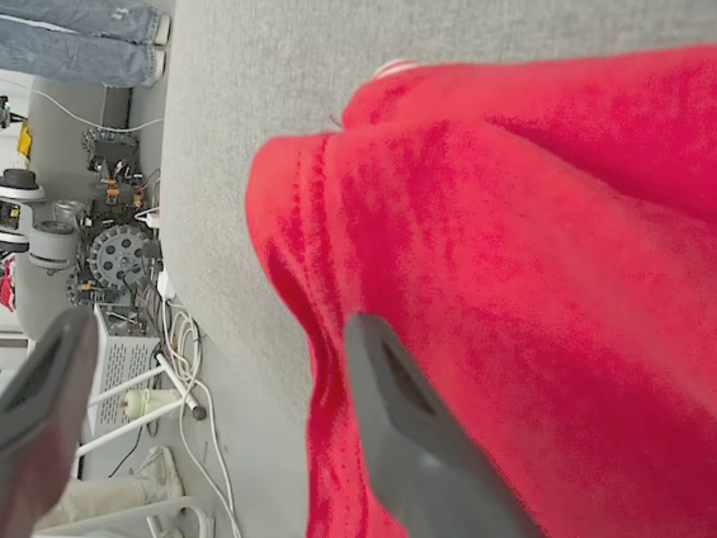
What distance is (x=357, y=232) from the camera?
0.13 metres

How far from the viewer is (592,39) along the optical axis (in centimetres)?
14.6

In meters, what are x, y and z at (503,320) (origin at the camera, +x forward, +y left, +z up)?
(0.125, -0.026, -0.009)

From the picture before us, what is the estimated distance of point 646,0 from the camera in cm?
13.7

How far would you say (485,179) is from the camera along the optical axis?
124mm

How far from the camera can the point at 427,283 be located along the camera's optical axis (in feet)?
0.42

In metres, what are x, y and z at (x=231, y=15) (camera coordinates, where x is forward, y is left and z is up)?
(0.326, 0.066, 0.135)

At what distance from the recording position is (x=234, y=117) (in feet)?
1.05

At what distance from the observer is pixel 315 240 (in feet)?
0.45

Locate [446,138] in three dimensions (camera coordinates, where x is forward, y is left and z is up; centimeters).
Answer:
(12.6, -1.6, 2.5)

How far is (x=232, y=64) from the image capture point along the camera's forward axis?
1.066 feet

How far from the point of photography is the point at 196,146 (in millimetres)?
378
